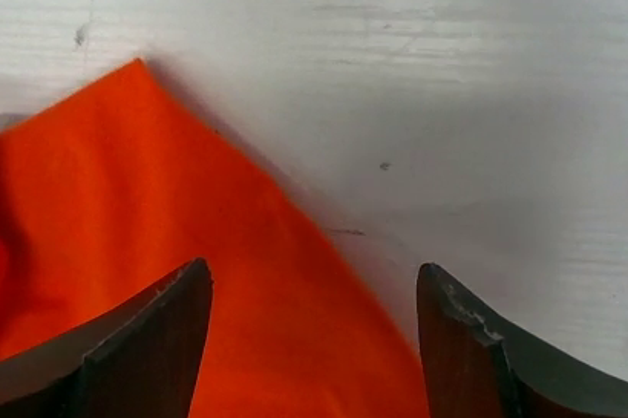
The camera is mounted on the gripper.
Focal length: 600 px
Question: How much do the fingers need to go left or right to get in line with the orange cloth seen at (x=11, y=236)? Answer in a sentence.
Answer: The left/right gap between the gripper fingers and the orange cloth seen at (x=11, y=236) measures 9.7 centimeters left.

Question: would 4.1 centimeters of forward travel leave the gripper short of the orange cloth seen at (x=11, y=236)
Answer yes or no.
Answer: no

